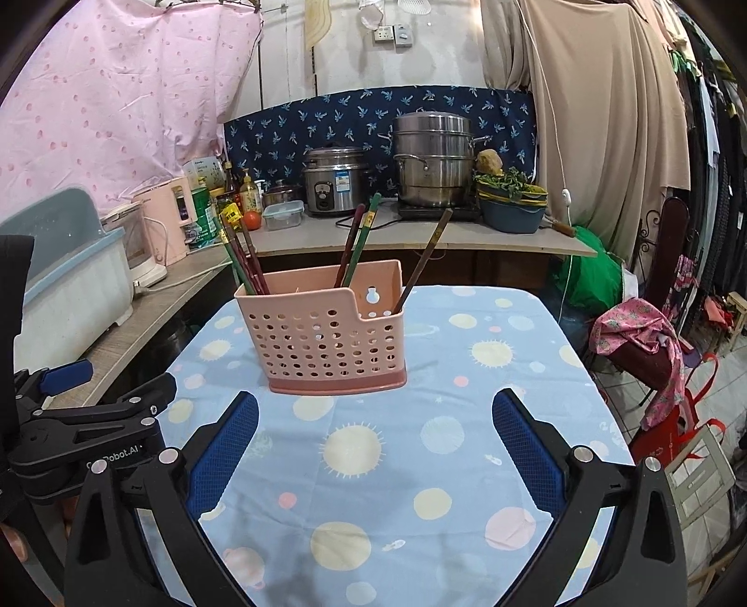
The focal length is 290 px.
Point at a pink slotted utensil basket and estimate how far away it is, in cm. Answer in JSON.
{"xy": [320, 340], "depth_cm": 31.5}
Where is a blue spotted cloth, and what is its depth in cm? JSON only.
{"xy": [268, 142], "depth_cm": 111.2}
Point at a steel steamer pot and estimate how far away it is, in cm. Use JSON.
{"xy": [434, 144], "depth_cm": 77.3}
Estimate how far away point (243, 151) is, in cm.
113.8
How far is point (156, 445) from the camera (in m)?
0.089
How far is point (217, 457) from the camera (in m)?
0.075
